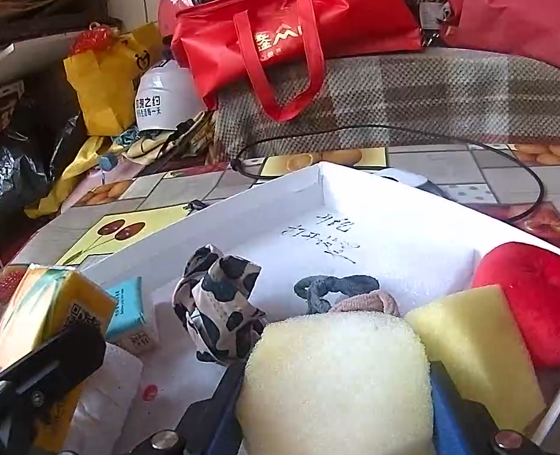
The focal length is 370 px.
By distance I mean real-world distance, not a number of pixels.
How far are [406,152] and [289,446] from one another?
1.330 feet

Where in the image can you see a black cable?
(462, 139)

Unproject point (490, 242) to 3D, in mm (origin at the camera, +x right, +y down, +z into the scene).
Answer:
(124, 6, 194)

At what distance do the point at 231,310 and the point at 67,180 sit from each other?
0.85 m

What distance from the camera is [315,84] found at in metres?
0.50

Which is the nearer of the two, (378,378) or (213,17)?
(378,378)

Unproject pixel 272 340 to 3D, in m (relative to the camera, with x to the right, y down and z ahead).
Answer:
(-0.003, 0.037, 0.118)

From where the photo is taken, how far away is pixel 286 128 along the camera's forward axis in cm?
60.6

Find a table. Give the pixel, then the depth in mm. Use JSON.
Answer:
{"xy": [550, 179], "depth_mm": 314}

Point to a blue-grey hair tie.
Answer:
(335,286)

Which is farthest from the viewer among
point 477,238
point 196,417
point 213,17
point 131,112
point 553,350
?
point 131,112

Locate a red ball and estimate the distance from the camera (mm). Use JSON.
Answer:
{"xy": [538, 304], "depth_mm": 124}

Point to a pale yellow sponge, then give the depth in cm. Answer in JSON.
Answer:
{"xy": [335, 400], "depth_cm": 9.6}

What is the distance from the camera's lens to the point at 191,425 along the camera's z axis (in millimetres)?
83

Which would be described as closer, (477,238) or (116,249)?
(477,238)

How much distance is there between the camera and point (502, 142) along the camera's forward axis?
1.607ft

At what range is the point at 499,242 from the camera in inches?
7.39

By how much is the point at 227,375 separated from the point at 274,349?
0.059 feet

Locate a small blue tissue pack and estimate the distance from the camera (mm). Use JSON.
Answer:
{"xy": [128, 310], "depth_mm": 201}

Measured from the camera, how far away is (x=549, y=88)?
41.5 cm

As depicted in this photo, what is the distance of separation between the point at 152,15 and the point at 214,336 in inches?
40.03

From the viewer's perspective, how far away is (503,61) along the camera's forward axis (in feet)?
1.43

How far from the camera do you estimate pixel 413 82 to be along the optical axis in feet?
1.68
